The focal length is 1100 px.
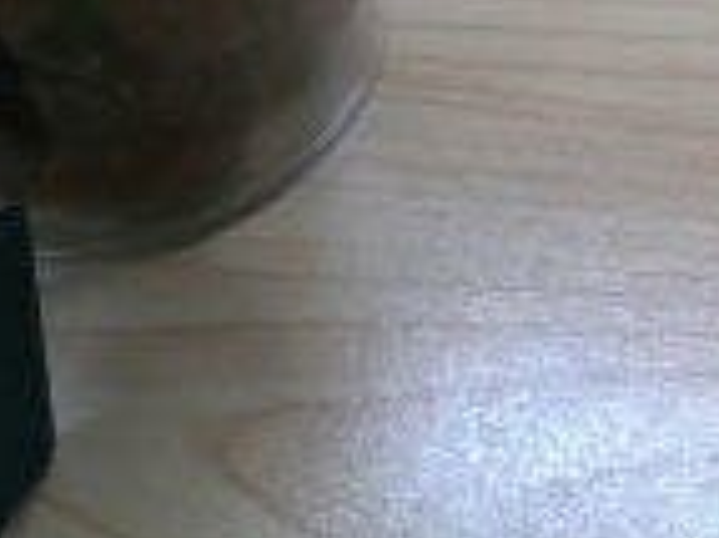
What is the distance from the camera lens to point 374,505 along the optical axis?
0.434ft

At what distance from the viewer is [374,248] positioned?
147mm

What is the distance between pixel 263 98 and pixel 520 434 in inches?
2.03

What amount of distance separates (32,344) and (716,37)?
0.356ft

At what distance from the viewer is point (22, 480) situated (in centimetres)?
9.9

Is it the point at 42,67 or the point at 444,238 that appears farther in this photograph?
the point at 444,238

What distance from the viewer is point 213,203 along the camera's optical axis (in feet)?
0.475

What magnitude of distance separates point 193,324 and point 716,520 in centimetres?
6.9

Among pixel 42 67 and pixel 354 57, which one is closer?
pixel 42 67

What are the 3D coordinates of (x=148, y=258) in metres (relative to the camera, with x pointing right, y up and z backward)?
(-0.028, 0.002, -0.149)

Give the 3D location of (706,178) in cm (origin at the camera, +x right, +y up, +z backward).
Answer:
(4.8, 1.3, -14.8)

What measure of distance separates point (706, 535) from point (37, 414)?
0.076 meters

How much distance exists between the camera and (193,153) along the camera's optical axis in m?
0.135

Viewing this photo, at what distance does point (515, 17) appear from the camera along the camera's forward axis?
0.163 m

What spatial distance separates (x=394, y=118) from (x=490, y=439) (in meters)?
0.049

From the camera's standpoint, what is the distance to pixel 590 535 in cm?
12.8

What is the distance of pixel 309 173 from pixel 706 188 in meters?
0.055

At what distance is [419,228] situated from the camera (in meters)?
0.148

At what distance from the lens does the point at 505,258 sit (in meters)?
0.145

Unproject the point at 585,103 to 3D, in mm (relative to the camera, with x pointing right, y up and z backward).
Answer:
(33, 24, -155)
